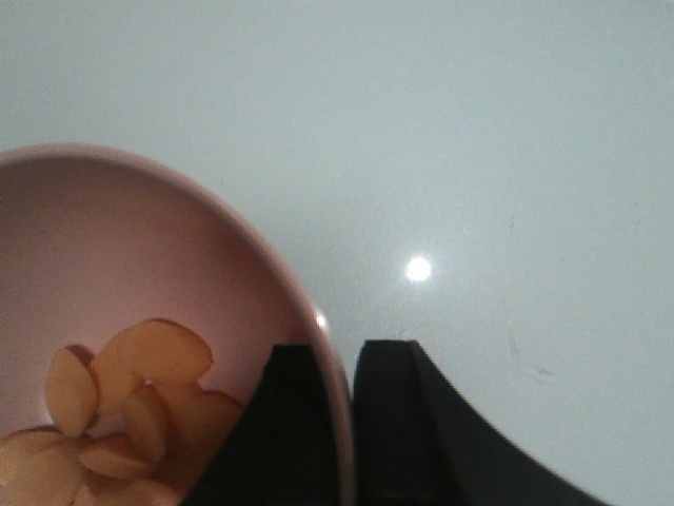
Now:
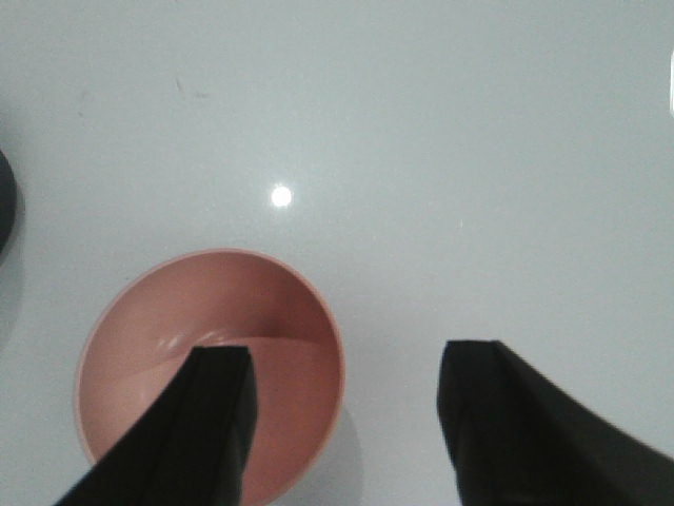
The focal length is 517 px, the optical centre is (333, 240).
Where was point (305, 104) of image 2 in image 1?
out of view
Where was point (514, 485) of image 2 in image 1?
on the gripper
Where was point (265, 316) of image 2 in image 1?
out of view
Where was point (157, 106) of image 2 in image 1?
[490, 372]
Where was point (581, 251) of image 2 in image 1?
out of view
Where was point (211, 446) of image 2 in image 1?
on the gripper
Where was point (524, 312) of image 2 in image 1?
out of view
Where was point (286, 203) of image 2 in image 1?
out of view
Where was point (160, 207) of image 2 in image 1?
out of view
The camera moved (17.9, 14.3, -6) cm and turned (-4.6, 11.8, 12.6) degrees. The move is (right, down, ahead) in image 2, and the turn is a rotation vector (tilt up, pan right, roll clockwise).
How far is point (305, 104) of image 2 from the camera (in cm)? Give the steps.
Same point in image 1: out of view, so can't triangulate
Depth ≈ 40.6 cm
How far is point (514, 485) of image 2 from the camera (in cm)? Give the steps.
Same point in image 1: it moves with the camera, so can't triangulate
Depth ≈ 8.0 cm
